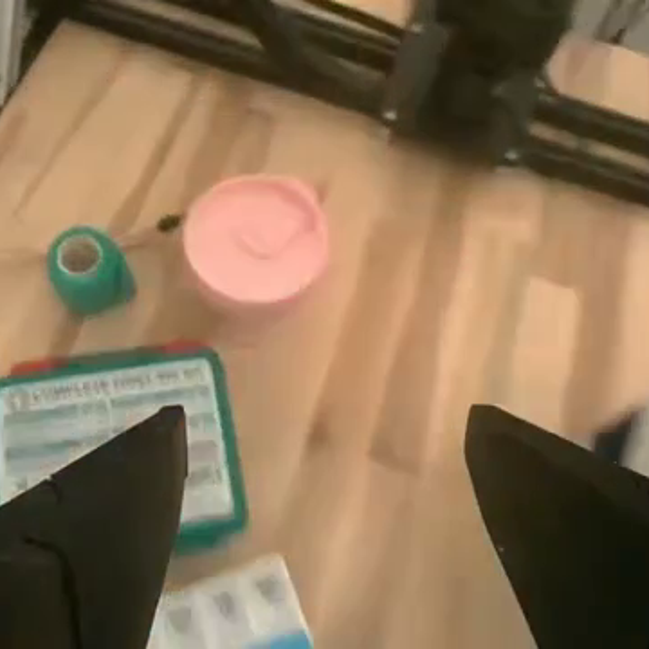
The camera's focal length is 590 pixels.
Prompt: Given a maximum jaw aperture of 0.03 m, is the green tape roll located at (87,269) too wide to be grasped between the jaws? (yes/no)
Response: Yes.

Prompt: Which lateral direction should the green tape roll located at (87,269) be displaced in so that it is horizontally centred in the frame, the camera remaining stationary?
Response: right

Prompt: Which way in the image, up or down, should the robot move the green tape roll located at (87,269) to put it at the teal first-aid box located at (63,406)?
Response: down

